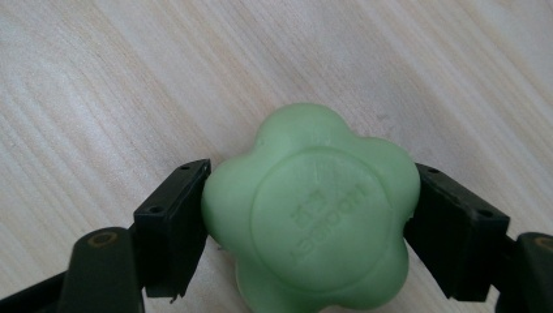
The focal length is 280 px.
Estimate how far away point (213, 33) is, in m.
0.108
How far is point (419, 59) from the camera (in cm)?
11.3
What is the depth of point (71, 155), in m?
0.104
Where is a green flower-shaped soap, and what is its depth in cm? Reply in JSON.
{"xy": [309, 200], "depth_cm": 6.3}
